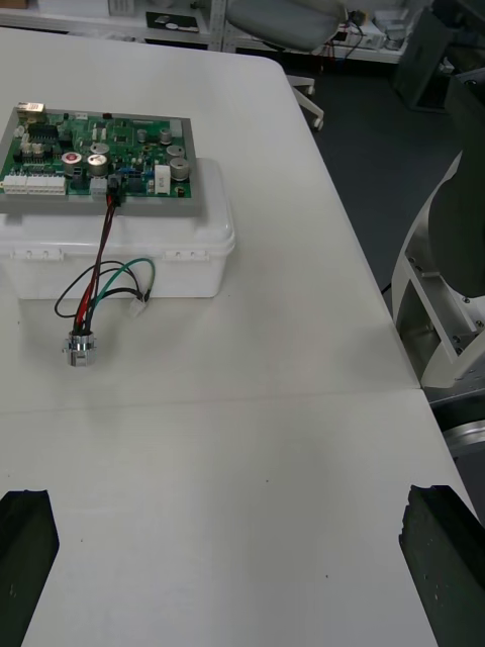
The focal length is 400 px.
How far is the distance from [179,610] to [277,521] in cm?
10.6

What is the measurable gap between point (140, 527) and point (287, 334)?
0.264m

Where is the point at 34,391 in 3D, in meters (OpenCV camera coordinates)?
(-0.205, 0.070, 0.395)

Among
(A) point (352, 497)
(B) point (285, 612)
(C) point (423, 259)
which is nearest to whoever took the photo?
(B) point (285, 612)

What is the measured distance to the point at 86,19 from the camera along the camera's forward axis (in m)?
2.240

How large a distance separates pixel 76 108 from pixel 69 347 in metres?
0.552

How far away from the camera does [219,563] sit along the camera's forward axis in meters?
0.332

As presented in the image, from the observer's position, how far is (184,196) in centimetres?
38.2

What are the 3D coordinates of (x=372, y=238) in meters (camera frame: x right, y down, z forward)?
(0.590, -0.373, 1.753)

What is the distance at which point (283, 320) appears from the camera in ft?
1.642

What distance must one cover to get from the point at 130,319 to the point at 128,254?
0.094m

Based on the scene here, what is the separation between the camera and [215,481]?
0.371 m

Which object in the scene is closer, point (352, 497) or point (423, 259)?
point (352, 497)

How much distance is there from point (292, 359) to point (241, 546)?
206mm

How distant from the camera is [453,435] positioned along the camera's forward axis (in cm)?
46.9

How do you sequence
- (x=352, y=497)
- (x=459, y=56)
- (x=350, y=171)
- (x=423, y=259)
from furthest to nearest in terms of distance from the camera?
(x=459, y=56) → (x=350, y=171) → (x=423, y=259) → (x=352, y=497)

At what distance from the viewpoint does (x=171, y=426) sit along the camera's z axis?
1.303 feet

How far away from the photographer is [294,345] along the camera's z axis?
0.482 m

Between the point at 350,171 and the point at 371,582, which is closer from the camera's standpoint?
the point at 371,582

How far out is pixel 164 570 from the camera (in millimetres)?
323

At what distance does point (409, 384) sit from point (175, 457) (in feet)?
0.940

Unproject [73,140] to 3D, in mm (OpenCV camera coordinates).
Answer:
(-174, -191, 412)

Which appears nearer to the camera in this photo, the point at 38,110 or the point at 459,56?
the point at 38,110
